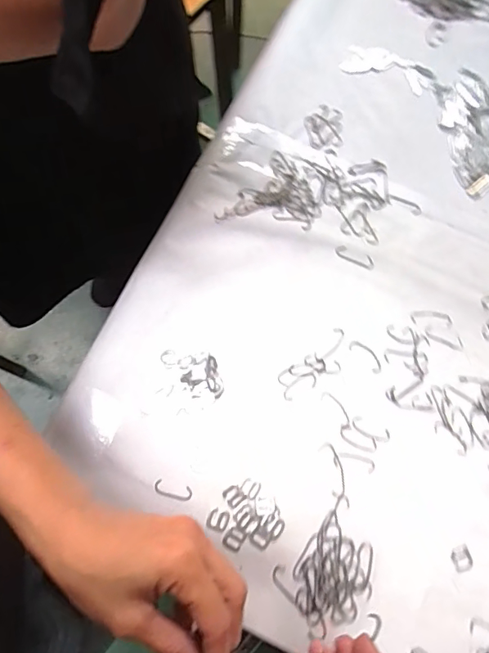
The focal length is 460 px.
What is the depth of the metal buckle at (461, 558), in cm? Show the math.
Opposite edges: (456, 547), (467, 571)
True size ≈ 2.4 cm
Size in pixels = √((467 − 456)² + (571 − 547)²) = 26 px
Depth = focal length × true size ÷ size in pixels = 460 × 2.4 ÷ 26 = 42.5 cm
